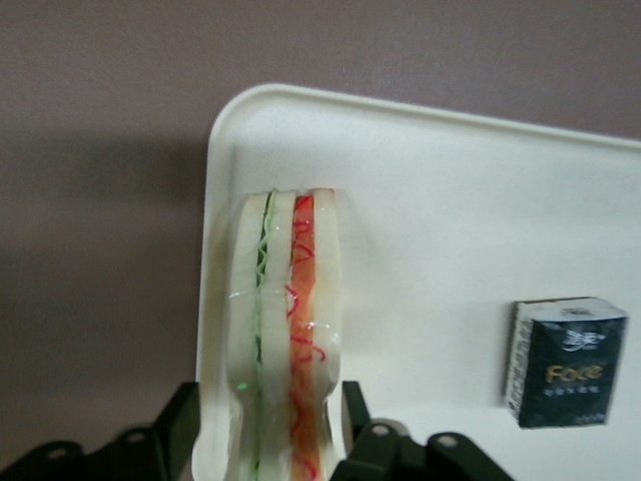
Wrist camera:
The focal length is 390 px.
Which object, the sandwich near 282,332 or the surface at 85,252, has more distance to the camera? the surface at 85,252
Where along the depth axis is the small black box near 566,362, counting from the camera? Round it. about 22 cm
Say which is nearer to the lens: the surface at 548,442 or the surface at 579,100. the surface at 579,100
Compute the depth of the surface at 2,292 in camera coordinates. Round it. about 22 cm
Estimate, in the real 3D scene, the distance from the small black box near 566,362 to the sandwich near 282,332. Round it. about 17 cm
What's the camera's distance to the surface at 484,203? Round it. about 22 cm
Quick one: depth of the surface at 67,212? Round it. about 21 cm
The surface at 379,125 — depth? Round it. about 21 cm
